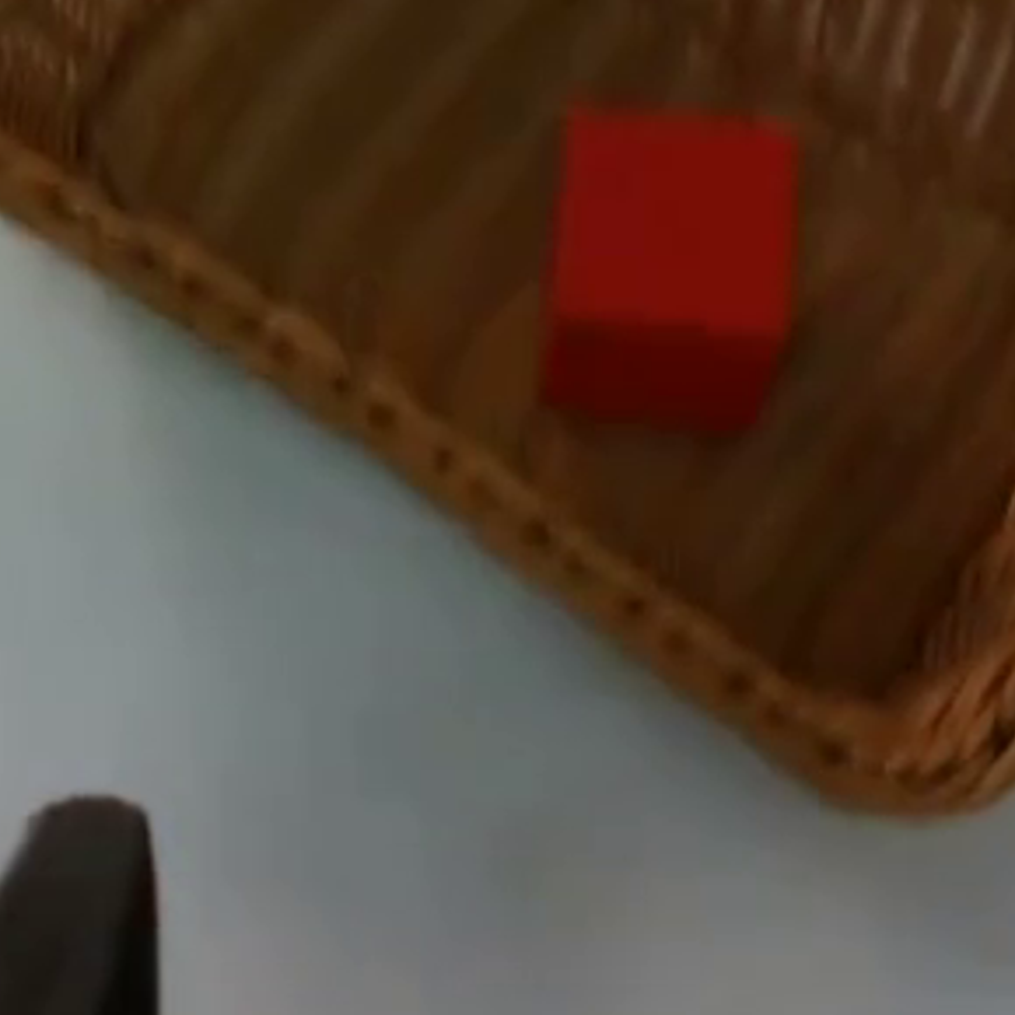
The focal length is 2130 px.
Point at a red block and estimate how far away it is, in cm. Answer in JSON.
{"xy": [677, 208], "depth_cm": 46.3}
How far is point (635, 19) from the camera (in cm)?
55.2
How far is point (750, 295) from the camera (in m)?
0.453
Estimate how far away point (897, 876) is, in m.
0.461
